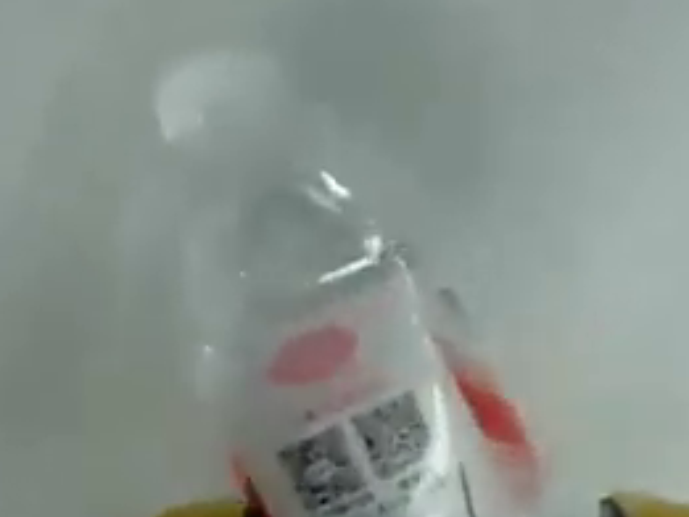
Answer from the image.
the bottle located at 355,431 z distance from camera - 0.085 m
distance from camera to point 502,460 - 0.089 m
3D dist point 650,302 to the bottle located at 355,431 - 0.115 m
